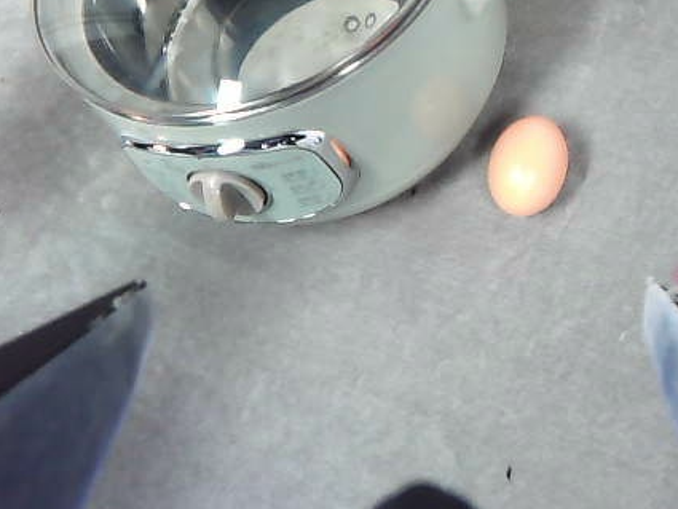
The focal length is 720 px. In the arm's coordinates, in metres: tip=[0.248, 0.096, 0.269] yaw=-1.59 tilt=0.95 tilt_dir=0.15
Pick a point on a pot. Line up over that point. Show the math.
Pot: at (286, 48)
Going straight down, the gripper lands at: (525, 494)
Offset right in the picture ≈ -0.137 m
Offset up in the picture ≈ 0.269 m
Picture right, in the arm's axes = (cos(yaw), sin(yaw)) = (cos(-1.59), sin(-1.59)) = (-0.019, -1.000)
Picture up, in the arm's axes = (-sin(yaw), cos(yaw)) = (1.000, -0.019)
Move = offset right · picture right + offset up · picture up = -0.137 · (-0.019, -1.000) + 0.269 · (1.000, -0.019) = (0.272, 0.132) m
New position = tip + move = (0.248, 0.096) + (0.272, 0.132) = (0.520, 0.228) m
Length of the move = √(0.272² + 0.132²) = 0.302 m
Lined up before moving (within 0.02 m)? 0.302 ≥ 0.02, so no
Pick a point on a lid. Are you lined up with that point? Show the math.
Lid: at (184, 16)
Going straight down, the gripper lands at: (525, 494)
Offset right in the picture ≈ -0.193 m
Offset up in the picture ≈ 0.274 m
Picture right, in the arm's axes = (cos(yaw), sin(yaw)) = (cos(-1.59), sin(-1.59)) = (-0.019, -1.000)
Picture up, in the arm's axes = (-sin(yaw), cos(yaw)) = (1.000, -0.019)
Move = offset right · picture right + offset up · picture up = -0.193 · (-0.019, -1.000) + 0.274 · (1.000, -0.019) = (0.278, 0.188) m
New position = tip + move = (0.248, 0.096) + (0.278, 0.188) = (0.526, 0.284) m
Length of the move = √(0.278² + 0.188²) = 0.336 m
Lined up (within 0.02 m)? 0.336 ≥ 0.02, so no
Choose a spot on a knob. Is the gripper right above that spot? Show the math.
Knob: at (230, 197)
Going straight down, the gripper lands at: (525, 494)
Offset right in the picture ≈ -0.129 m
Offset up in the picture ≈ 0.125 m
Picture right, in the arm's axes = (cos(yaw), sin(yaw)) = (cos(-1.59), sin(-1.59)) = (-0.019, -1.000)
Picture up, in the arm's axes = (-sin(yaw), cos(yaw)) = (1.000, -0.019)
Move = offset right · picture right + offset up · picture up = -0.129 · (-0.019, -1.000) + 0.125 · (1.000, -0.019) = (0.127, 0.127) m
New position = tip + move = (0.248, 0.096) + (0.127, 0.127) = (0.375, 0.223) m
Length of the move = √(0.127² + 0.127²) = 0.180 m
Lined up (within 0.02 m)? 0.180 ≥ 0.02, so no
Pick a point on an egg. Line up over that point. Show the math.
Egg: at (527, 168)
Going straight down, the gripper lands at: (525, 494)
Offset right in the picture ≈ 0.015 m
Offset up in the picture ≈ 0.153 m
Picture right, in the arm's axes = (cos(yaw), sin(yaw)) = (cos(-1.59), sin(-1.59)) = (-0.019, -1.000)
Picture up, in the arm's axes = (-sin(yaw), cos(yaw)) = (1.000, -0.019)
Move = offset right · picture right + offset up · picture up = 0.015 · (-0.019, -1.000) + 0.153 · (1.000, -0.019) = (0.153, -0.018) m
New position = tip + move = (0.248, 0.096) + (0.153, -0.018) = (0.401, 0.078) m
Length of the move = √(0.153² + (-0.018)²) = 0.154 m
Lined up before moving (within 0.02 m)? 0.154 ≥ 0.02, so no
